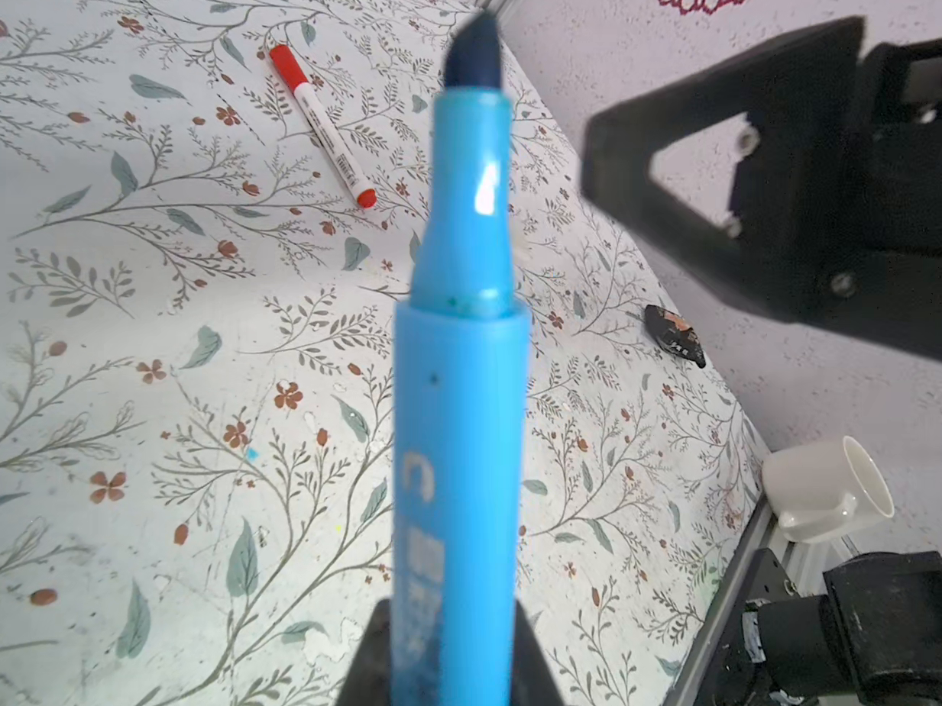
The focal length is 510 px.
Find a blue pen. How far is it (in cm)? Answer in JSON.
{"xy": [459, 435], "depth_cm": 5.3}
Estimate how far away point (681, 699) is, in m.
0.36
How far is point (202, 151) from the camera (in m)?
0.34
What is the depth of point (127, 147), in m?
0.30
